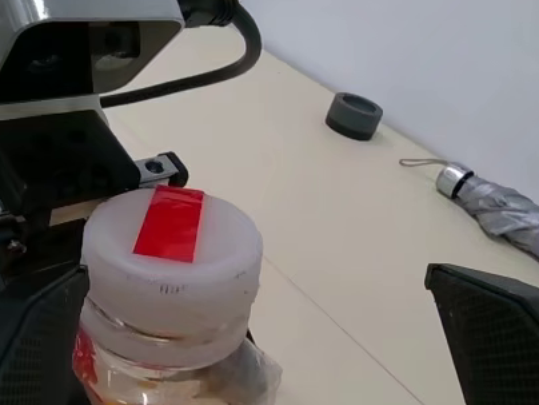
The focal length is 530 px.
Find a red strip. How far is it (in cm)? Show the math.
Pixel: (172, 221)
Opposite edges: (144, 218), (198, 227)
Apparent size = sqrt((198 - 144)**2 + (227 - 218)**2) = 55 px
True size ~ 1.3 cm
Distance = focal length * true size / apparent size = 530 * 1.3 / 55 = 12.5 cm
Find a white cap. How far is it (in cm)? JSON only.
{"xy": [172, 298], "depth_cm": 10.9}
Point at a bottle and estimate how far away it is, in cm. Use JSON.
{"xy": [180, 388], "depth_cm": 12.3}
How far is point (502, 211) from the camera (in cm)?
53.4
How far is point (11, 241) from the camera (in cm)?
14.5
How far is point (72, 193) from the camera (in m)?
0.147
